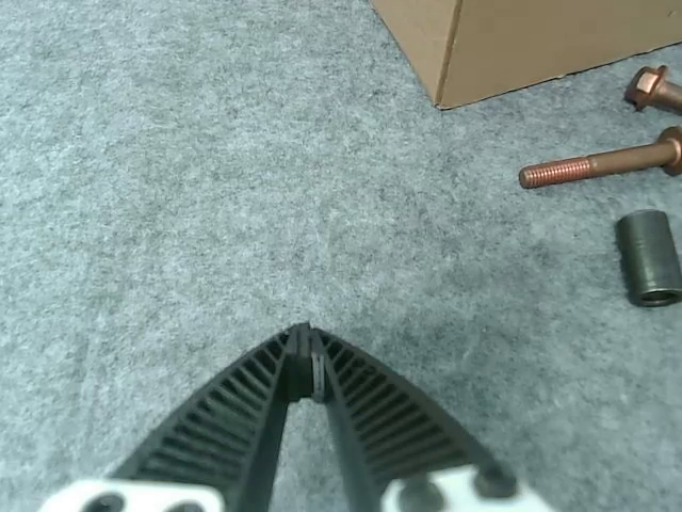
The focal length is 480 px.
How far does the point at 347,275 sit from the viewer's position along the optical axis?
193 millimetres

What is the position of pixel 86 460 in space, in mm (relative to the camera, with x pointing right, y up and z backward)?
(-85, -69, -163)

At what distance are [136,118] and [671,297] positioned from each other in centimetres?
24.1

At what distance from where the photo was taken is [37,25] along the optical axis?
0.27 meters

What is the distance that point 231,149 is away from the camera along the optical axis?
0.22m

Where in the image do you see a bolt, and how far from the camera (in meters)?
(597, 164), 0.206 meters

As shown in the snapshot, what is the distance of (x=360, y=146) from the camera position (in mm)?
224

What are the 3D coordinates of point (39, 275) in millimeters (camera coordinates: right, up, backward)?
(-121, -8, -195)

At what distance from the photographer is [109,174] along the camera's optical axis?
217 mm

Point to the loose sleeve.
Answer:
(650, 256)

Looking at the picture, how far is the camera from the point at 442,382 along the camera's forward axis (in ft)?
0.57

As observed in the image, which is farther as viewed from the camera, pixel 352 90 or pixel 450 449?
pixel 352 90

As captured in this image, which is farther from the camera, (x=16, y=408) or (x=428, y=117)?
(x=428, y=117)

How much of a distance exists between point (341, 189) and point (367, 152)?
0.95 inches

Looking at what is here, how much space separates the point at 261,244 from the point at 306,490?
0.309ft

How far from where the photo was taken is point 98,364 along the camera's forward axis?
0.18 meters

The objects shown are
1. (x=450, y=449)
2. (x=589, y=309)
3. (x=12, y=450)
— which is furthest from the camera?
(x=589, y=309)

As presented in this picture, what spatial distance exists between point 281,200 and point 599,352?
139 millimetres

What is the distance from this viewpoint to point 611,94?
0.24m
